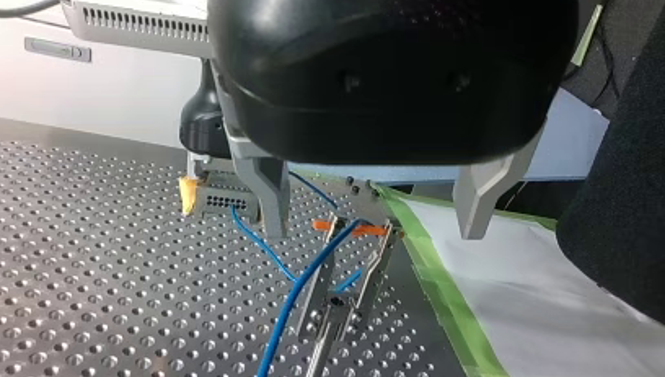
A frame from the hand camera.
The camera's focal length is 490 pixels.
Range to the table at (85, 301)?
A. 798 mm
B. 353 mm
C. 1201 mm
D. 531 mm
B
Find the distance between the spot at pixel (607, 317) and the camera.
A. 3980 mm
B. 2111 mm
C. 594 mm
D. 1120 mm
C
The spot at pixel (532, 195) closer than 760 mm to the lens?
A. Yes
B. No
B
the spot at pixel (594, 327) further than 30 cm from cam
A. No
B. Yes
B
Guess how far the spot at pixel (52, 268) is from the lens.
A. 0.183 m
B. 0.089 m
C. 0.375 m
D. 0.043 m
C
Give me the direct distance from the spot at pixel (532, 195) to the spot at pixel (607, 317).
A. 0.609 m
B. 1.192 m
A
